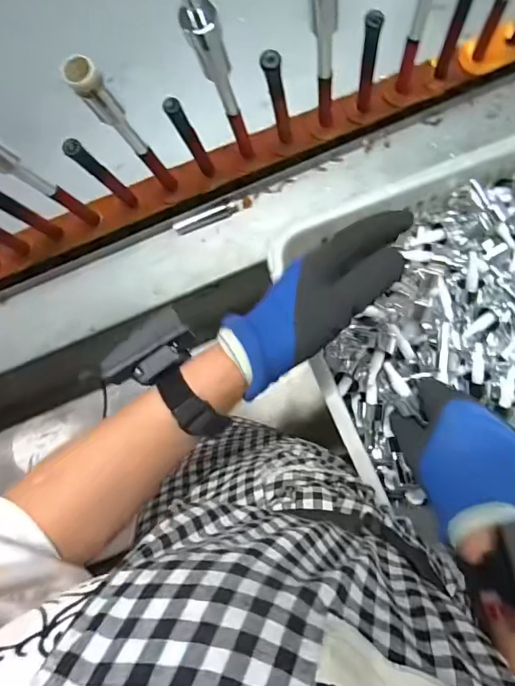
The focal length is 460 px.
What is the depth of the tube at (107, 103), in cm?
40.8
